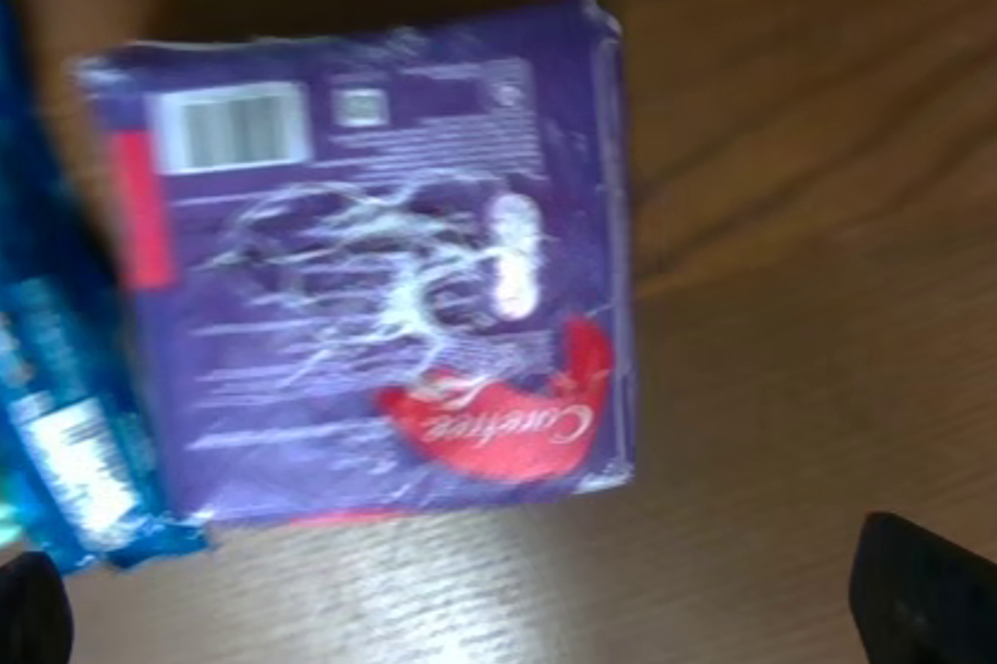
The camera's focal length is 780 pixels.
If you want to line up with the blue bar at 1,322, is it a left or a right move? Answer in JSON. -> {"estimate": "left"}
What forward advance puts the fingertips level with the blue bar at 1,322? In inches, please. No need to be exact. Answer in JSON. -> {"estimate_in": 4}
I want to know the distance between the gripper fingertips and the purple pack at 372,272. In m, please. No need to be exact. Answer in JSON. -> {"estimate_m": 0.10}
